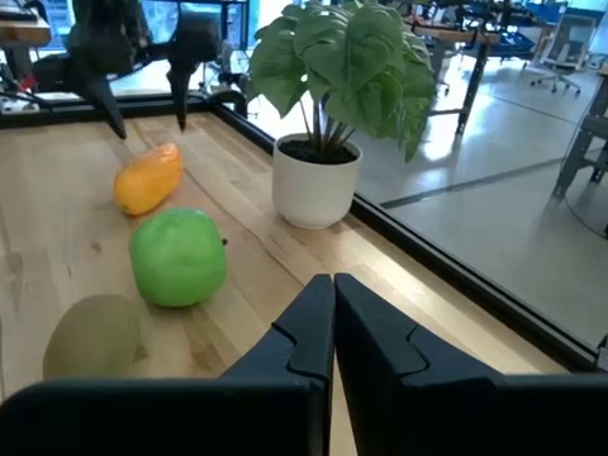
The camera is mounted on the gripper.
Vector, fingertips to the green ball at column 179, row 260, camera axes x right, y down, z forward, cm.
[-9.8, 0.7, 18.8]
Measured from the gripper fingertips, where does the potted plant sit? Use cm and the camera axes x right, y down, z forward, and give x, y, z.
[1.7, -15.2, 20.9]
